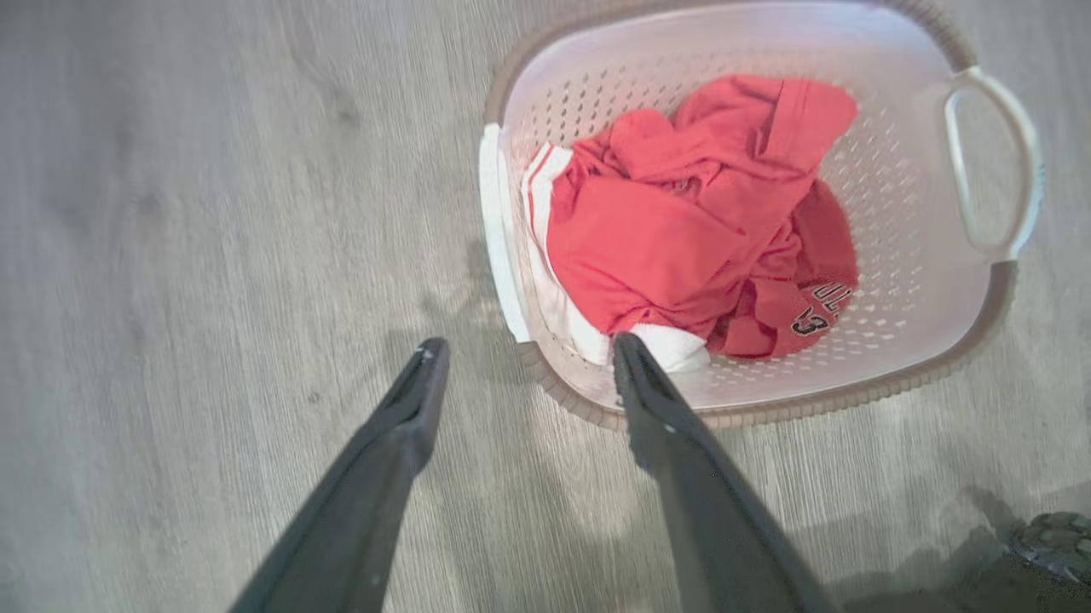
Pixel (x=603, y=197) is 0.065 m above the floor.
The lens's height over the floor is 0.374 m.
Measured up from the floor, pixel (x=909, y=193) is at 0.099 m.
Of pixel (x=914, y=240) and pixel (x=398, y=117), pixel (x=914, y=240) is higher.
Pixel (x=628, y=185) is 0.066 m above the floor.
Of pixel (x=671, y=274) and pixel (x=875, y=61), pixel (x=875, y=61) is higher.
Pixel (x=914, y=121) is 0.120 m above the floor.
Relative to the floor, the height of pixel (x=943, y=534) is 0.000 m.
